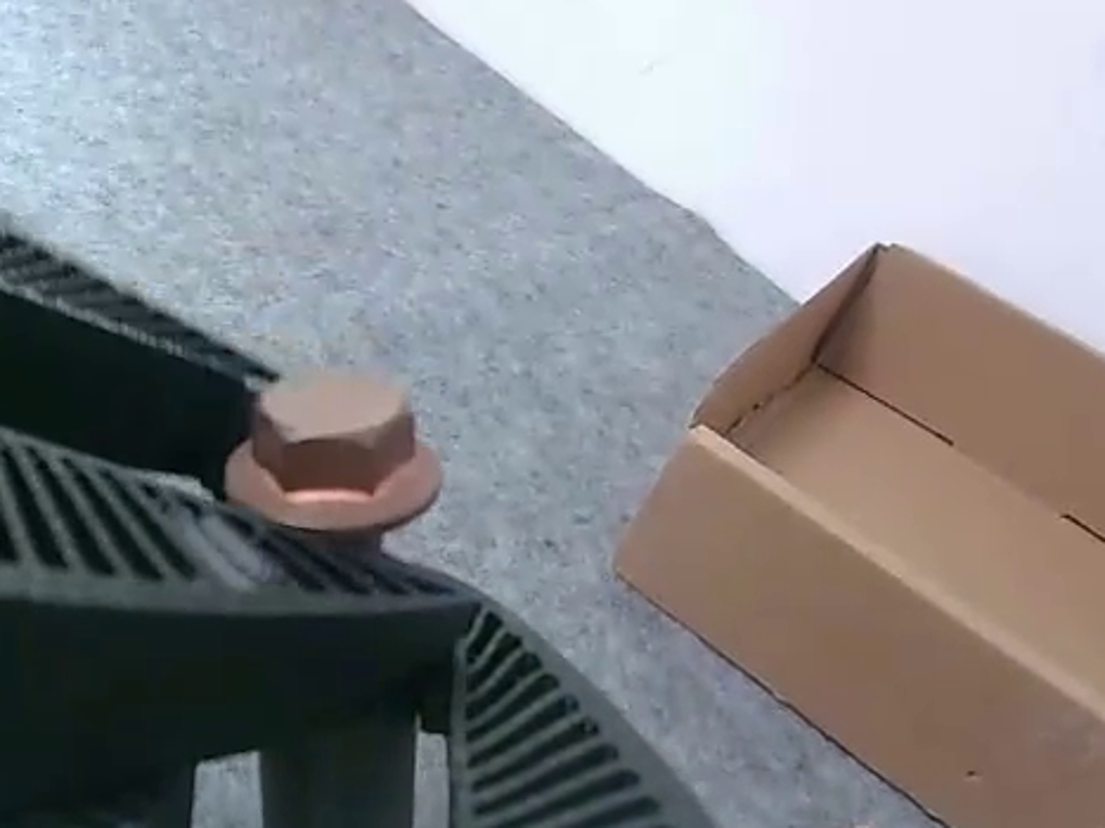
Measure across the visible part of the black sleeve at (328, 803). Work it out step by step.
Physical size ≈ 1.9 cm
Endpoints: (263, 803), (412, 803)
Apparent size = 412 - 263 = 149 px
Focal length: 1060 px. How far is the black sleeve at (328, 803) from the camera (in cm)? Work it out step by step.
Depth = focal length * physical size / apparent size = 1060 * 1.9 / 149 = 13.5 cm
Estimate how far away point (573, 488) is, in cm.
38.4
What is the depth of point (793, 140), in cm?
49.5
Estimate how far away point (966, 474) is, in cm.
43.9
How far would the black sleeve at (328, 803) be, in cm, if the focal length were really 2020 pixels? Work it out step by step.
Depth = focal length * physical size / apparent size = 2020 * 1.9 / 149 = 25.8 cm
